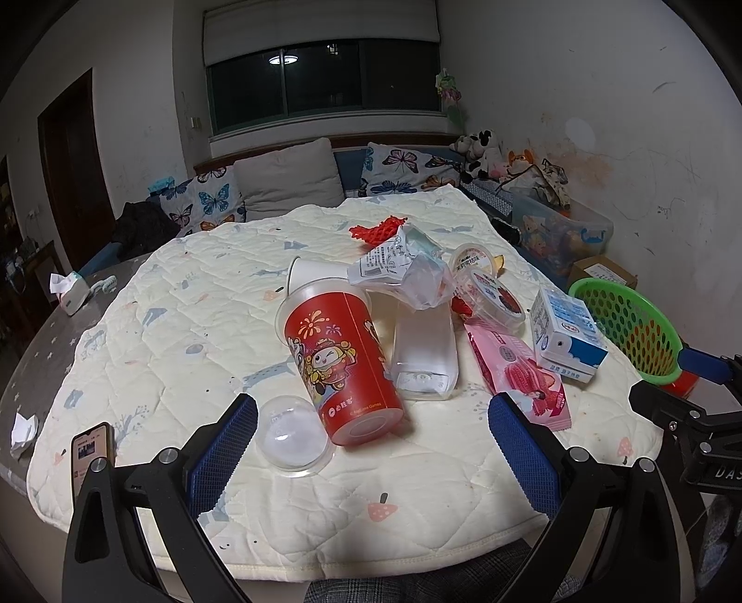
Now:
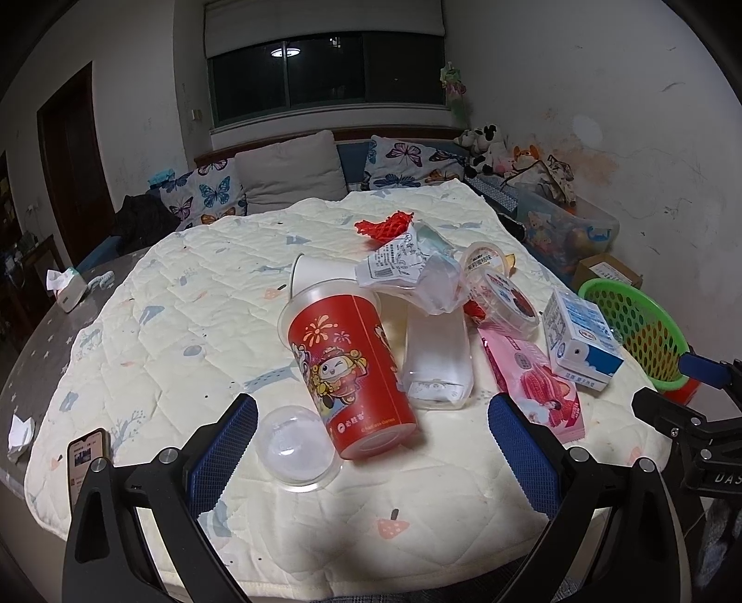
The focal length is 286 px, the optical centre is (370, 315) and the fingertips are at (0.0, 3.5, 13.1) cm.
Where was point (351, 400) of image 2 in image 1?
[341, 387]
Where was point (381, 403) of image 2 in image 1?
[369, 388]
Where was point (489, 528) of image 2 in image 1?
[475, 512]
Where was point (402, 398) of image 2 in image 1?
[389, 386]
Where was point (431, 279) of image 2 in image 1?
[416, 277]
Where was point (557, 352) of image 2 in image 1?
[541, 345]
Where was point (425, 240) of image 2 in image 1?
[414, 242]
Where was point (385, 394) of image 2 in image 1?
[372, 381]
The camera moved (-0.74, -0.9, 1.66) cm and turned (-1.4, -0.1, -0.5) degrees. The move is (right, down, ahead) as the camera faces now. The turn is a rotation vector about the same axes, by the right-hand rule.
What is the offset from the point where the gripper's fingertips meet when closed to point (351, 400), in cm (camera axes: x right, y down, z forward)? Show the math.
Match in image 1: (341, 387)
Lens distortion: small
With the camera's turn undone = (341, 387) rotated by (1.4, 0.1, 0.5) degrees = (341, 379)
Parallax in y = 379 - 400 = -21 px
Pixels from centre = 379 - 315 = 64 px
Depth = (focal length * move down - pixels from centre * move ahead) / parallax = (286 * (-0.9) - 64 * 1.66) / (-21) = (-257.4 - 106.24) / (-21) = -363.64 / (-21) = 17.3 cm
Right of the camera: about -1.2 cm
Down from the camera: about 5.3 cm
Offset = (right, down, depth) - fingertips = (-1.2, 5.3, 17.3) - (0.0, 3.5, 13.1) = (-1.2, 1.8, 4.2) cm
Would the fingertips close on that exact spot? no
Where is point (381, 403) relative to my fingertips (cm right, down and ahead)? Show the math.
Match in image 1: (369, 388)
Lens distortion: small
With the camera's turn undone = (369, 388) rotated by (1.4, 0.1, 0.5) degrees = (369, 381)
Parallax in y = 381 - 403 = -22 px
Pixels from centre = 381 - 315 = 66 px
Depth = (focal length * move down - pixels from centre * move ahead) / parallax = (286 * (-0.9) - 66 * 1.66) / (-22) = (-257.4 - 109.56) / (-22) = -366.96 / (-22) = 16.7 cm
Right of the camera: about 0.7 cm
Down from the camera: about 5.3 cm
Offset = (right, down, depth) - fingertips = (0.7, 5.3, 16.7) - (0.0, 3.5, 13.1) = (0.7, 1.8, 3.6) cm
Would the fingertips close on that exact spot? no
